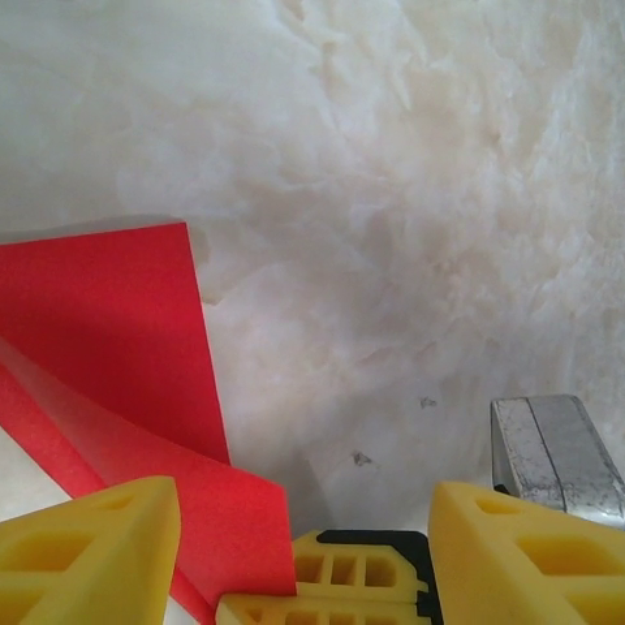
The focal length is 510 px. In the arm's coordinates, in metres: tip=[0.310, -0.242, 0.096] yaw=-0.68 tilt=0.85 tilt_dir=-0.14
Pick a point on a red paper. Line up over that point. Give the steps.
Red paper: at (73, 337)
Spot straight below the gripper: (125, 424)
Error right in the image ≈ -0.013 m
Error up in the image ≈ 0.026 m
Image right, in the arm's axes = (cos(yaw), sin(yaw)) = (cos(-0.68), sin(-0.68)) = (0.778, -0.629)
Image up, in the arm's axes = (-sin(yaw), cos(yaw)) = (0.629, 0.778)
Move = error right × image right + error up × image up = -0.013 × (0.778, -0.629) + 0.026 × (0.629, 0.778) = (0.006, 0.028) m
Target = tip + move = (0.310, -0.242) + (0.006, 0.028) = (0.316, -0.214) m
Distance to move = √(0.006² + 0.028²) = 0.029 m
Lined up already (within 0.02 m)? 0.029 ≥ 0.02, so no
